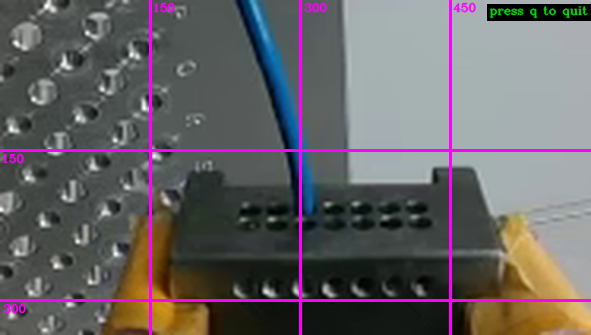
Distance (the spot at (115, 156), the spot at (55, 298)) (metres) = 0.066
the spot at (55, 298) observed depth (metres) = 0.340
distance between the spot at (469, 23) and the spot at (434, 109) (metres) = 0.125
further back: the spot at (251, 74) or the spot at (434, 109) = spot at (434, 109)
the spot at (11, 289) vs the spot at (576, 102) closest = spot at (11, 289)
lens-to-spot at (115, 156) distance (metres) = 0.306
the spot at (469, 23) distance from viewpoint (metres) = 1.076
